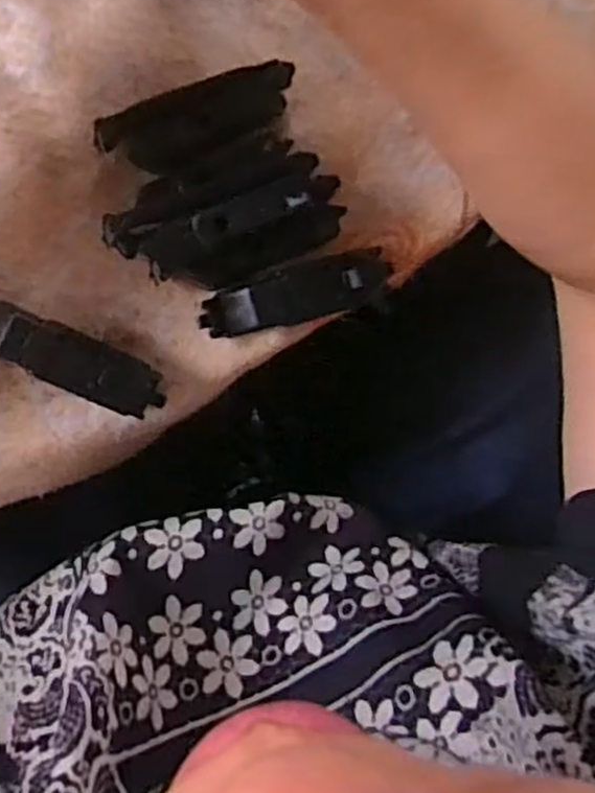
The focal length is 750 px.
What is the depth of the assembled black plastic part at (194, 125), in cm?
29.6
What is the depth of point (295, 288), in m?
0.292
